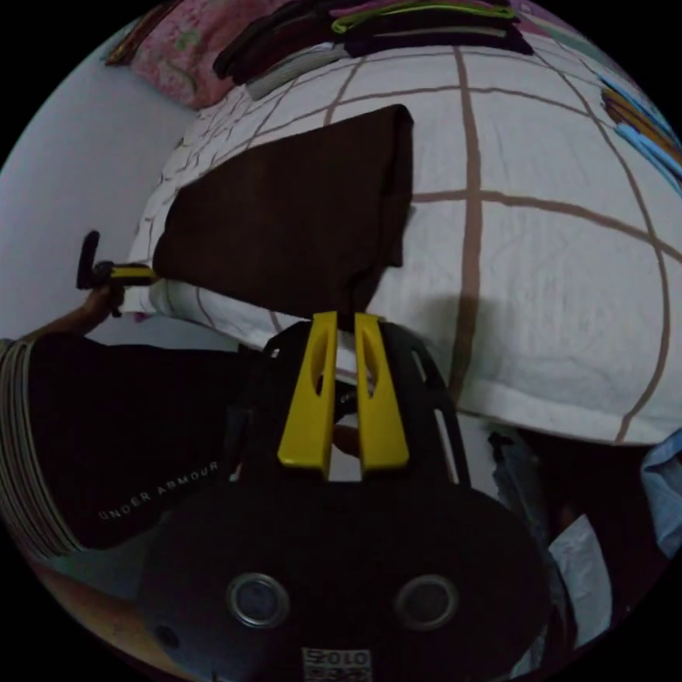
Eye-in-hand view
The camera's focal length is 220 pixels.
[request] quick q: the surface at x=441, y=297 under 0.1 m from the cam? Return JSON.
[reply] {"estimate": false}
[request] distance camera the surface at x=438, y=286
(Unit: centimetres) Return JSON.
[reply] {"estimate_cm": 20}
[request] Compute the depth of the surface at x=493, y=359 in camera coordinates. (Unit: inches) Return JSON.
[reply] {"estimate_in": 7}
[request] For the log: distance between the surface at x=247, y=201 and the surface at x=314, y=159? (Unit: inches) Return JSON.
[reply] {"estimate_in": 6}
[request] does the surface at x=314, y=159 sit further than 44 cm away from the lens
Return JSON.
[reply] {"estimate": false}
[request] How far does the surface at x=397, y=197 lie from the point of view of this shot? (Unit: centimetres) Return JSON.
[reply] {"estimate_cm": 21}
